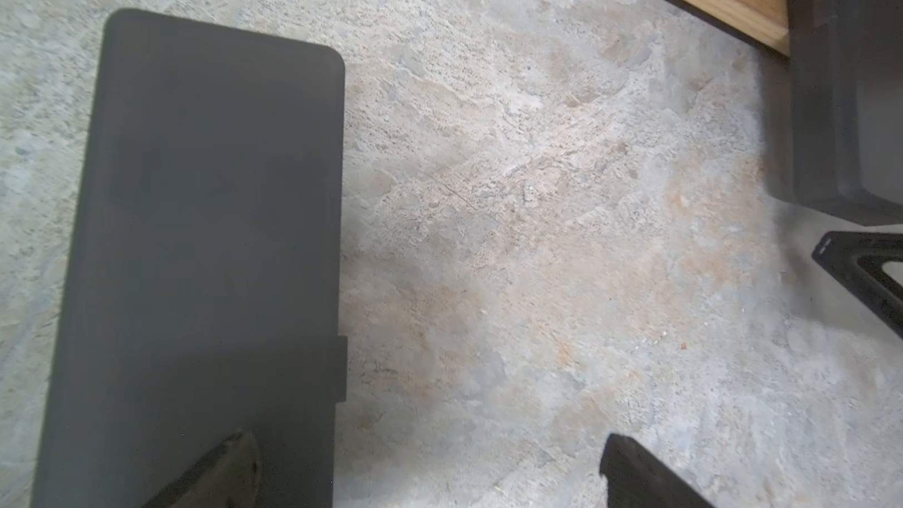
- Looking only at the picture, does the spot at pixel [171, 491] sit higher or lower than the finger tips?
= lower
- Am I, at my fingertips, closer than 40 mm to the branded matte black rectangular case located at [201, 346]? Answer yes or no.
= no
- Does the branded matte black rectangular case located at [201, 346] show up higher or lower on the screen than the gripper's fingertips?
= higher
